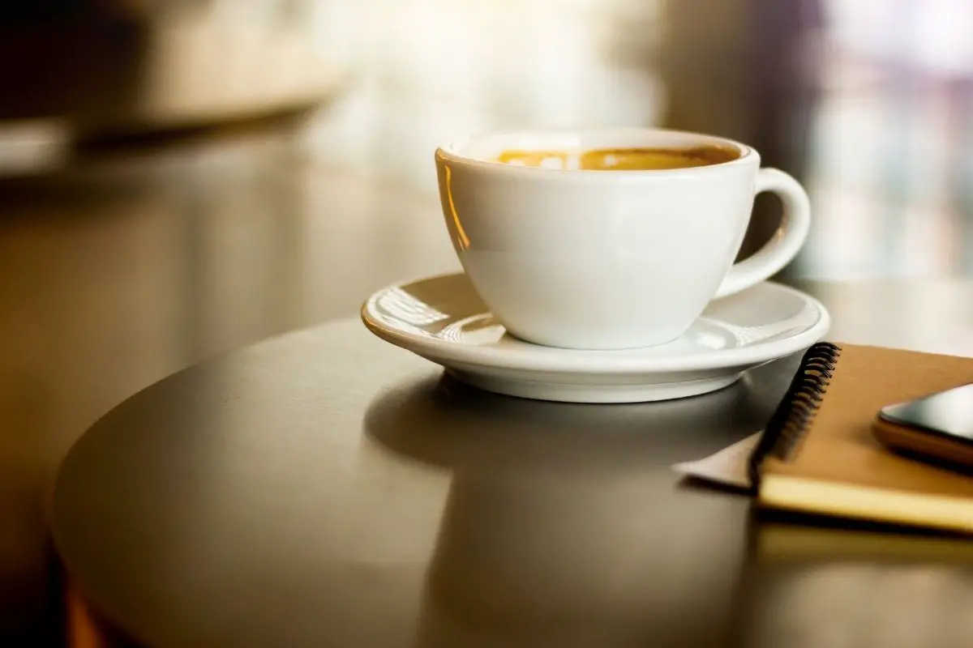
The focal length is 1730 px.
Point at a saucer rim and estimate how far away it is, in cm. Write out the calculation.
Pixel: (593, 357)
Edge pixels: (364, 322), (819, 338)
Size in pixels = √((819 − 364)² + (338 − 322)²) = 455 px
Real size ≈ 13.9 cm
Distance = focal length × real size / size in pixels = 1730 × 13.9 / 455 = 52.9 cm
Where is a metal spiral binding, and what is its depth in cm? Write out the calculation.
Pixel: (796, 406)
Edge pixels: (753, 486), (833, 344)
Size in pixels = √((833 − 753)² + (486 − 344)²) = 163 px
Real size ≈ 4.8 cm
Distance = focal length × real size / size in pixels = 1730 × 4.8 / 163 = 50.9 cm
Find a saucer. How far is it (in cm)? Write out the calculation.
Pixel: (592, 374)
Edge pixels: (366, 324), (817, 339)
Size in pixels = √((817 − 366)² + (339 − 324)²) = 451 px
Real size ≈ 14.4 cm
Distance = focal length × real size / size in pixels = 1730 × 14.4 / 451 = 55.2 cm
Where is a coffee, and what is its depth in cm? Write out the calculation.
Pixel: (623, 157)
Edge pixels: (495, 159), (739, 155)
Size in pixels = √((739 − 495)² + (159 − 155)²) = 244 px
Real size ≈ 8.7 cm
Distance = focal length × real size / size in pixels = 1730 × 8.7 / 244 = 61.7 cm
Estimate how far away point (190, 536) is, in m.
0.460
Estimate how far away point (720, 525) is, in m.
0.465
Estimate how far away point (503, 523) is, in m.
0.468
